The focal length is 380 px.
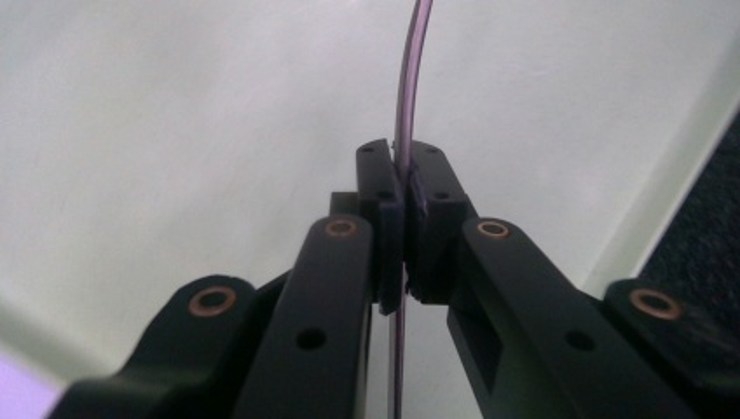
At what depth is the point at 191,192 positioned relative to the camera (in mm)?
140

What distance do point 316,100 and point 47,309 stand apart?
0.398ft

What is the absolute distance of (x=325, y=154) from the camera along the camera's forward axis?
149 millimetres

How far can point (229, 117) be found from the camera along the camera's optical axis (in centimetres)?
14.4

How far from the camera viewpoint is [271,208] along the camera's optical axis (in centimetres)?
14.5

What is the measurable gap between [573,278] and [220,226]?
14.8 cm

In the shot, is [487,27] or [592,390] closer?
[592,390]

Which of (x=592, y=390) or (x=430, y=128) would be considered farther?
(x=430, y=128)

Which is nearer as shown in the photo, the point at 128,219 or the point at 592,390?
the point at 592,390

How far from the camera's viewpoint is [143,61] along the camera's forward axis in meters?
0.140

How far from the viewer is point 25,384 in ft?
0.430

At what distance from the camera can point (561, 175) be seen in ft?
0.544

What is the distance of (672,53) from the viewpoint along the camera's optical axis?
0.178 metres

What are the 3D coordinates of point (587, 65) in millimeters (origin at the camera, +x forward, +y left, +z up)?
(170, -98, 65)

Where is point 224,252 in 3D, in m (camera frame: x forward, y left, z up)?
(0.141, 0.054, -0.016)

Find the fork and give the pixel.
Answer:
[412,79]

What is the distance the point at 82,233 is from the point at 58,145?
32 millimetres

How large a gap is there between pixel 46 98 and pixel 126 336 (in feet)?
0.293
